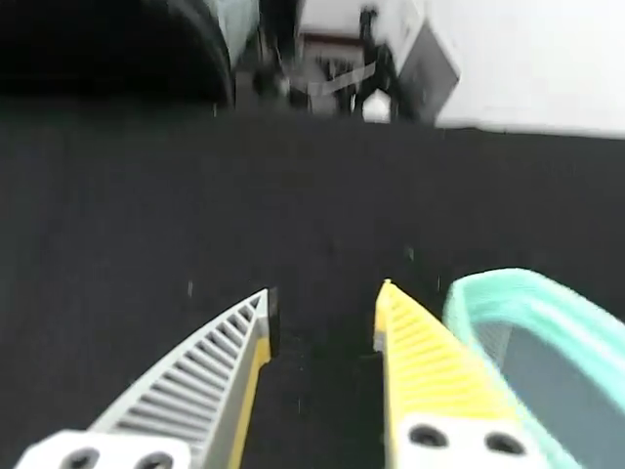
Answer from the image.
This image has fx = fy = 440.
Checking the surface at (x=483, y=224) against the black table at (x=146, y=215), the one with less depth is the black table at (x=146, y=215).
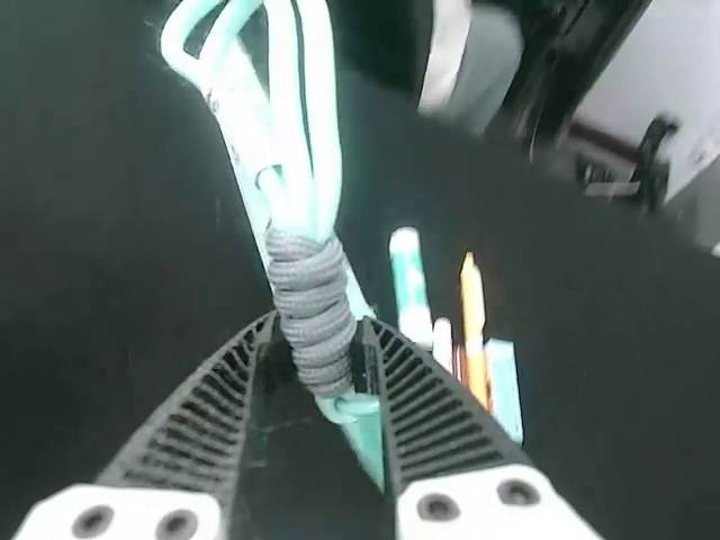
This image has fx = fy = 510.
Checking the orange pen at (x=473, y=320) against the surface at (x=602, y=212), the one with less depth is the orange pen at (x=473, y=320).
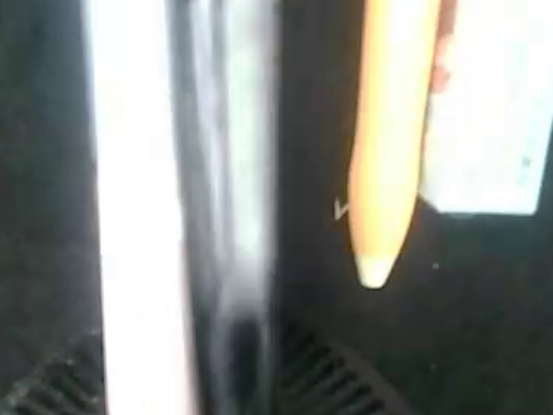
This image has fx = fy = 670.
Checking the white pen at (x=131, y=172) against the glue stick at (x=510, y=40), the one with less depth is the white pen.
